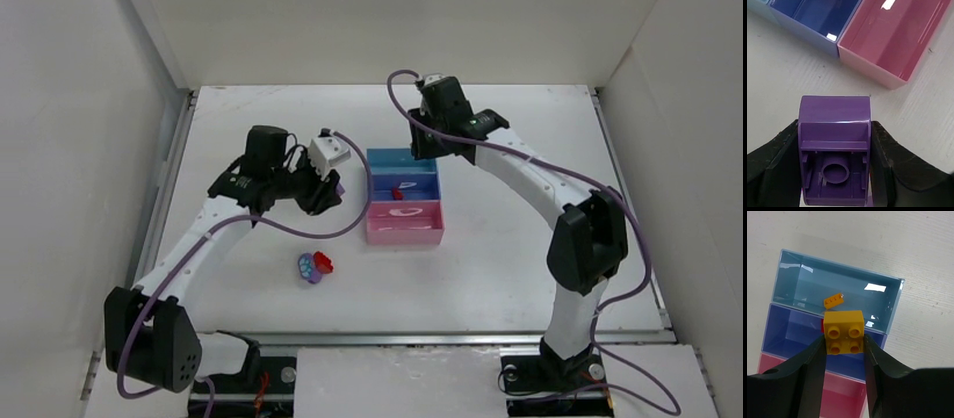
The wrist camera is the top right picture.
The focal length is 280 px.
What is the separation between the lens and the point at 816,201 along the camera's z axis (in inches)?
5.37

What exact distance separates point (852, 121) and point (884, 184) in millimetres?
47

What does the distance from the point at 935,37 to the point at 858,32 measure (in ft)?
0.30

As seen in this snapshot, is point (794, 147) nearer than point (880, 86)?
Yes

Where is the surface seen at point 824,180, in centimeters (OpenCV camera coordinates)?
(-1.3, 3.7, 13.5)

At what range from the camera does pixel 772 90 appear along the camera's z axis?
12.43 inches

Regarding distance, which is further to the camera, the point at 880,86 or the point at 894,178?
the point at 880,86

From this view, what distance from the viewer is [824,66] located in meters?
0.32

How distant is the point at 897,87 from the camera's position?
0.29 meters

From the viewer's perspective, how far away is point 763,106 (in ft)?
1.03

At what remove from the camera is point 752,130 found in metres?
0.31

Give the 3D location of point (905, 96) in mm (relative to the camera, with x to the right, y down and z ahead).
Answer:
(62, -8, 318)

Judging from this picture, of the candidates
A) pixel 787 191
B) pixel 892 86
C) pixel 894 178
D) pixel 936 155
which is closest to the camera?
pixel 894 178

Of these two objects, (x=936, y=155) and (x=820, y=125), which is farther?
(x=936, y=155)

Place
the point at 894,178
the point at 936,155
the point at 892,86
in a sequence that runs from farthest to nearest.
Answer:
1. the point at 936,155
2. the point at 892,86
3. the point at 894,178

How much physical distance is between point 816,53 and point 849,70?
1.70 inches

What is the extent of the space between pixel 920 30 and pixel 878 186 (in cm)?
26.1

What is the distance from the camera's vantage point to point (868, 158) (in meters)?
0.13

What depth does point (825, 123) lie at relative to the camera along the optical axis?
4.76 inches

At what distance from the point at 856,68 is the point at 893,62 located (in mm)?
45

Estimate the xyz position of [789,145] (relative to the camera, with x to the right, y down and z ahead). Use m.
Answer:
(-0.024, 0.016, 0.107)

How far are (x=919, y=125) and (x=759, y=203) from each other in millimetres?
265

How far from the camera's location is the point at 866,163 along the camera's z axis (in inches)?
5.13
